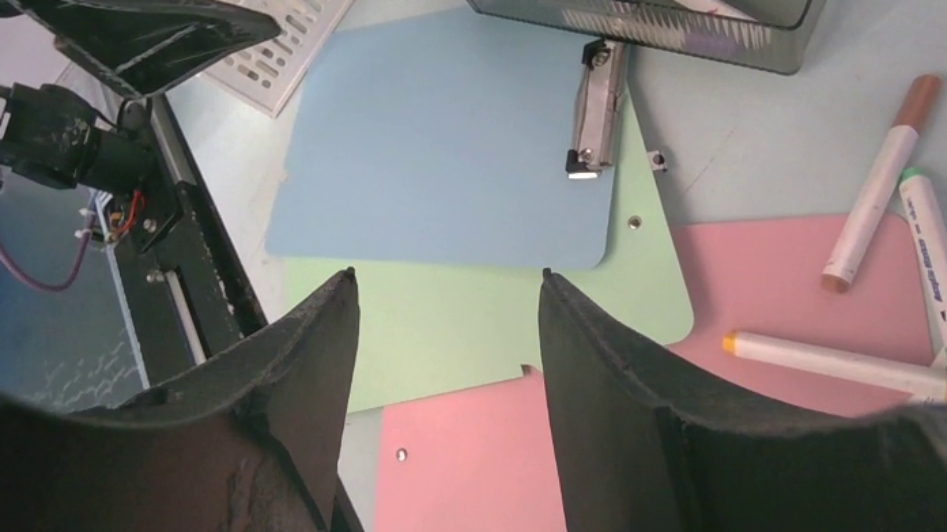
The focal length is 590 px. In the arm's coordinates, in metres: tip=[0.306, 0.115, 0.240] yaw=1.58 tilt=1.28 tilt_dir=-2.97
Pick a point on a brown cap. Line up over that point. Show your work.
Brown cap: pixel (927, 83)
Going straight down, the gripper lands at: (642, 360)
Gap right in the picture: about 0.160 m
Gap up in the picture: about 0.129 m
Picture right, in the arm's axes = (cos(yaw), sin(yaw)) = (cos(1.58), sin(1.58)) = (-0.009, 1.000)
Picture up, in the arm's axes = (-sin(yaw), cos(yaw)) = (-1.000, -0.009)
Move = gap right * picture right + gap up * picture up = 0.160 * (-0.009, 1.000) + 0.129 * (-1.000, -0.009) = (-0.130, 0.159) m
New position = tip + move = (0.306, 0.115) + (-0.130, 0.159) = (0.176, 0.274) m
Distance to move = sqrt((-0.130)^2 + 0.159^2) = 0.205 m
Already lined up (within 0.02 m)? 0.205 >= 0.02, so no
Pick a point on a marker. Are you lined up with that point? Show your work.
Marker: pixel (900, 142)
Going straight down, the gripper lands at: (642, 360)
Gap right in the picture: about 0.142 m
Gap up in the picture: about 0.099 m
Picture right, in the arm's axes = (cos(yaw), sin(yaw)) = (cos(1.58), sin(1.58)) = (-0.009, 1.000)
Picture up, in the arm's axes = (-sin(yaw), cos(yaw)) = (-1.000, -0.009)
Move = gap right * picture right + gap up * picture up = 0.142 * (-0.009, 1.000) + 0.099 * (-1.000, -0.009) = (-0.100, 0.141) m
New position = tip + move = (0.306, 0.115) + (-0.100, 0.141) = (0.206, 0.256) m
Distance to move = sqrt((-0.100)^2 + 0.141^2) = 0.173 m
Lined up (within 0.02 m)? 0.173 >= 0.02, so no
